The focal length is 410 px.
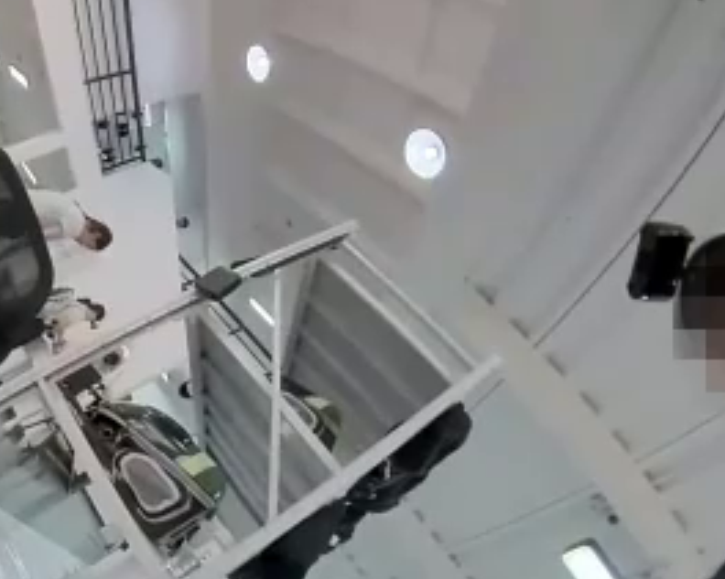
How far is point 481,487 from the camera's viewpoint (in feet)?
8.695

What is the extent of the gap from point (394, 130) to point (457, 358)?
4.431m

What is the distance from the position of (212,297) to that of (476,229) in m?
1.401

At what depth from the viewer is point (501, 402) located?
2368mm

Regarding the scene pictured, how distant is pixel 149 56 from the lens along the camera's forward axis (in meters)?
5.455

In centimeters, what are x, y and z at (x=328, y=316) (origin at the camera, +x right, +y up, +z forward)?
(-11.1, -8.8, 140.2)

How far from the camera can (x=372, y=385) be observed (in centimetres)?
137.0

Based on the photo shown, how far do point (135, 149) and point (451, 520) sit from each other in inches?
262.82

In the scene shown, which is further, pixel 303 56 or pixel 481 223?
pixel 303 56

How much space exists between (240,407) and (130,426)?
0.357 metres

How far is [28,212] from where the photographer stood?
0.600 m

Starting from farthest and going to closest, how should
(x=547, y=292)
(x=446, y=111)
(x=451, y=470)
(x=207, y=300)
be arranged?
(x=446, y=111), (x=451, y=470), (x=547, y=292), (x=207, y=300)

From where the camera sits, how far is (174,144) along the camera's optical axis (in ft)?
21.513

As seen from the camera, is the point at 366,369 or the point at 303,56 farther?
the point at 303,56

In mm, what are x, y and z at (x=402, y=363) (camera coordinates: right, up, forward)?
(119, -210, 1234)

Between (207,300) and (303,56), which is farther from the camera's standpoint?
(303,56)

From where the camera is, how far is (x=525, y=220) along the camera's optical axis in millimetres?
1953

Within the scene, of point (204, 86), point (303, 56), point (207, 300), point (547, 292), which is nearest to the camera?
point (207, 300)

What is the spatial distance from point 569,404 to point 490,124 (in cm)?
129.6

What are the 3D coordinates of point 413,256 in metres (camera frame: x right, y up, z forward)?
(0.253, 0.166, 2.215)

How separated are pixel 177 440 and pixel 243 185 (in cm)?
646.0

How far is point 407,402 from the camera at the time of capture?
4.170 ft

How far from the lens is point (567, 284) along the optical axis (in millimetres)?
1917
